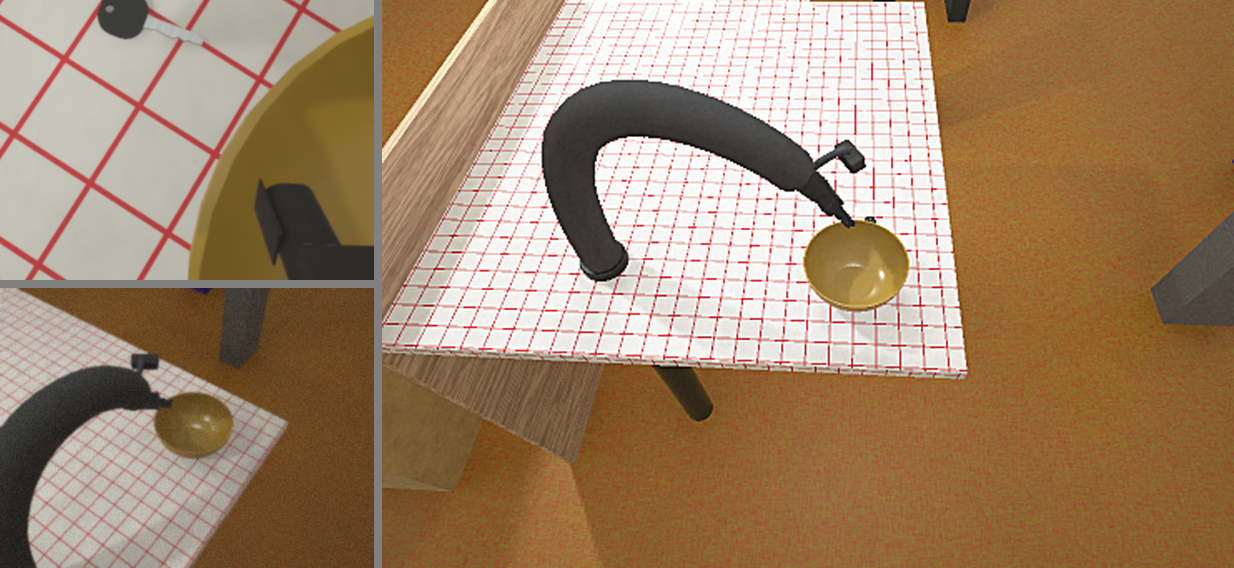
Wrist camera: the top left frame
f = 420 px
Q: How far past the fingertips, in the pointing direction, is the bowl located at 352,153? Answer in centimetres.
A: 7.1
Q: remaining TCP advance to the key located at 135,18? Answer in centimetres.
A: 10.3
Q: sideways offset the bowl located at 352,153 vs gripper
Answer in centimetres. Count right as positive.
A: 10.3
